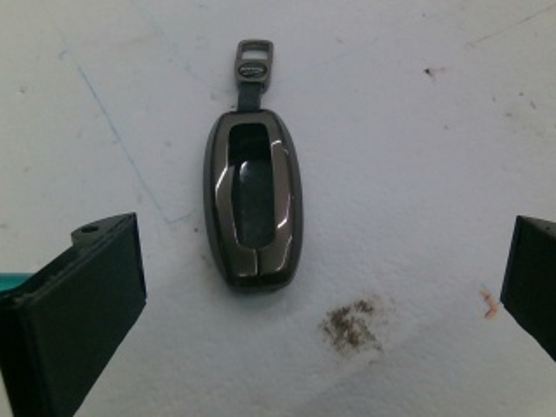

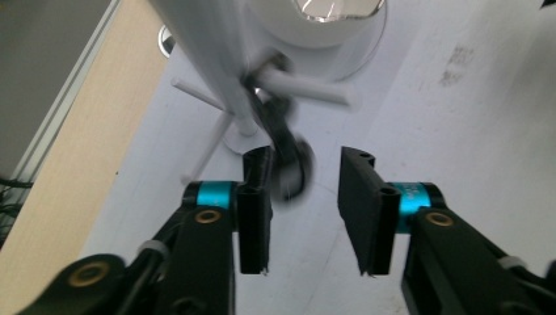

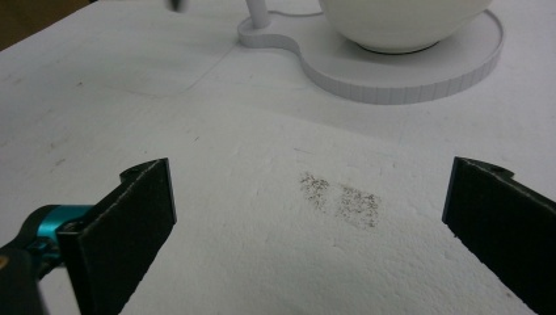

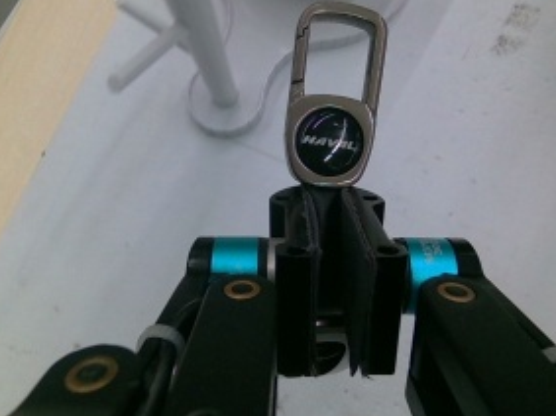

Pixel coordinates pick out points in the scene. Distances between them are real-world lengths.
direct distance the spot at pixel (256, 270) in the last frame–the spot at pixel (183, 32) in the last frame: 18 centimetres
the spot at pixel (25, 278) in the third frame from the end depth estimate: 30 centimetres
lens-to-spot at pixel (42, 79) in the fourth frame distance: 35 centimetres
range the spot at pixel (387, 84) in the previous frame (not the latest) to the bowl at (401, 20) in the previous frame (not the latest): 4 centimetres
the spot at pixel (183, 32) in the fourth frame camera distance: 23 centimetres
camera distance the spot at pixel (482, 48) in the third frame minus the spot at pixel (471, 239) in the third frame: 13 centimetres
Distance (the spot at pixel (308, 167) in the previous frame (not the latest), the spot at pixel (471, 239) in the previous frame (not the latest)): 11 centimetres
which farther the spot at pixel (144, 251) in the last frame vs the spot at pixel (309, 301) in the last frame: the spot at pixel (144, 251) in the last frame
